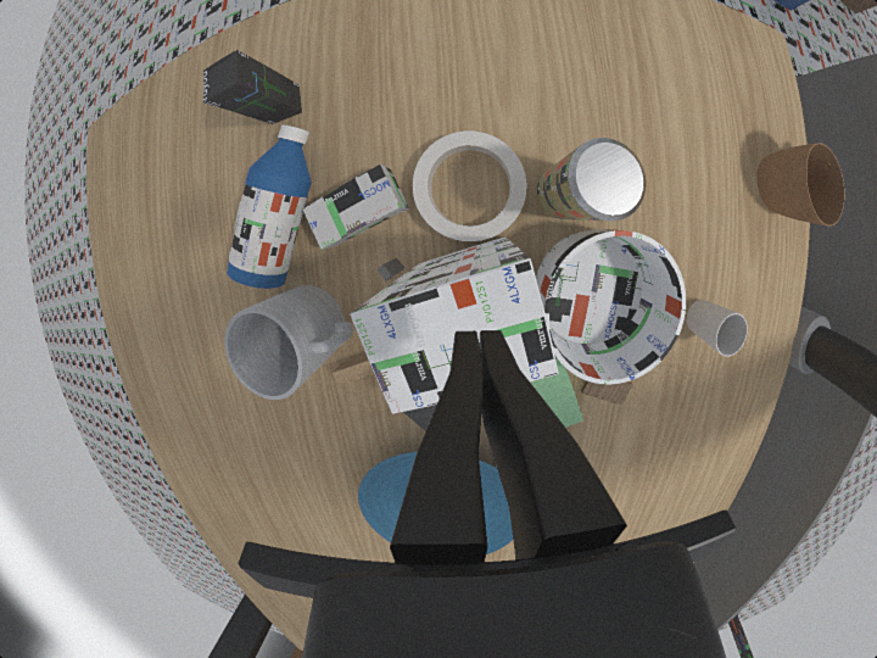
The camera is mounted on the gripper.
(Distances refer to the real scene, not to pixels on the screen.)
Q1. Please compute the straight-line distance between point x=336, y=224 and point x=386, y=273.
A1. 7.0 centimeters.

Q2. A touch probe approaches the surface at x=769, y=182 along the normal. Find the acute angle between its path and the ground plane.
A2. 8 deg.

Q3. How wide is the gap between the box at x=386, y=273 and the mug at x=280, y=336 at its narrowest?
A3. 6.2 centimeters.

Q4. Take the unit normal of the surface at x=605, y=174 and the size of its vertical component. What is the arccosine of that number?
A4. 0 deg.

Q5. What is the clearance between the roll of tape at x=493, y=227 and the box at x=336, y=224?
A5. 1.2 centimeters.

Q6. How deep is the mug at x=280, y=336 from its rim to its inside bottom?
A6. 10.0 centimeters.

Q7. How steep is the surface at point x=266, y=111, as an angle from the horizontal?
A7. 90 deg.

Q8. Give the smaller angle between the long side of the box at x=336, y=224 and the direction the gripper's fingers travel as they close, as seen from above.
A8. 23 deg.

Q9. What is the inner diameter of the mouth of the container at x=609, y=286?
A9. 12.2 centimeters.

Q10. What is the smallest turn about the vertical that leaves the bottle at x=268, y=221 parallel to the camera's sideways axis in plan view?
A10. 69 deg.

